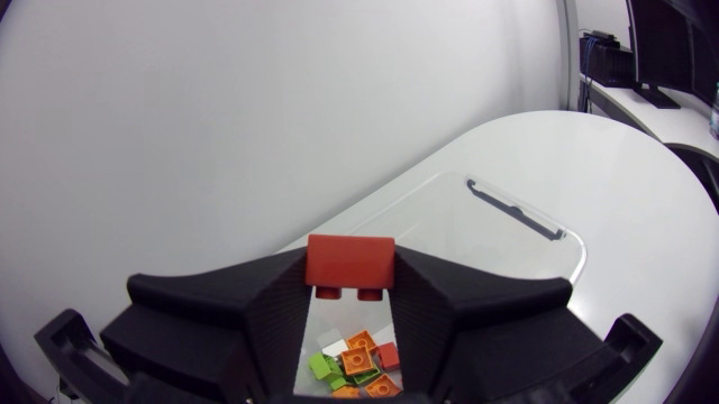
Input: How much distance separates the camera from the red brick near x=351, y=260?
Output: 8.8 centimetres
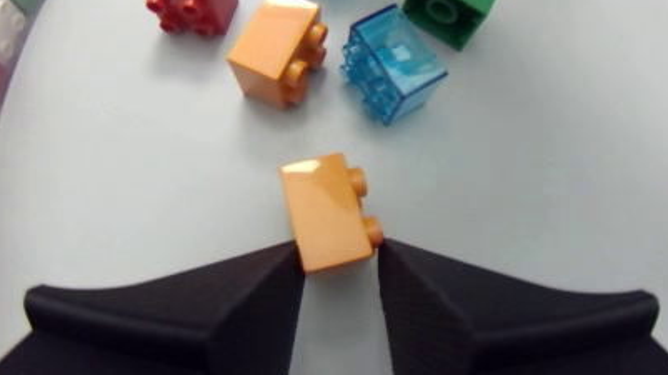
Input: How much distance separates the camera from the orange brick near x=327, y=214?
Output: 9.9 centimetres
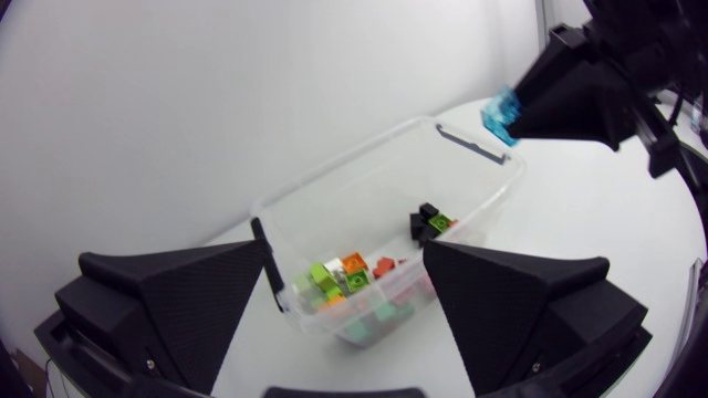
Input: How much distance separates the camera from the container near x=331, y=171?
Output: 32.4 centimetres
